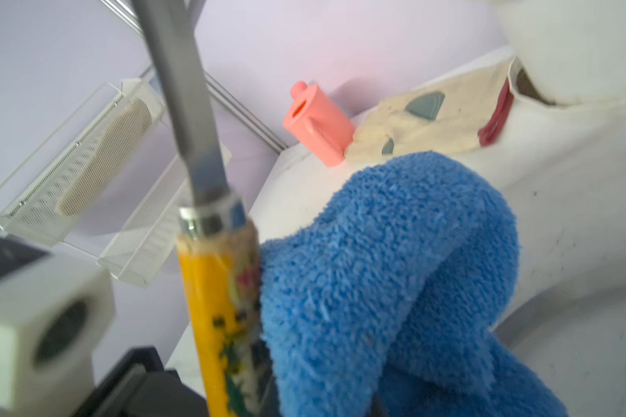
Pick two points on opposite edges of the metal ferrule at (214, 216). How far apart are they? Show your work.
True size ≈ 1.4 cm
Edges: (181, 227), (242, 207)
Size in pixels = √((242 - 181)² + (227 - 207)²) = 64 px
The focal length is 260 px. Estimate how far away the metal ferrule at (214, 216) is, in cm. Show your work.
Depth = focal length · true size / size in pixels = 260 · 1.4 / 64 = 5.7 cm
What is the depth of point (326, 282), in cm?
6.1
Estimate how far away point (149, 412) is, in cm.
11.8
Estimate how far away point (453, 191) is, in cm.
7.6
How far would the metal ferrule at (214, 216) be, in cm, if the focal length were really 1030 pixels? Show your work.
Depth = focal length · true size / size in pixels = 1030 · 1.4 / 64 = 22.5 cm
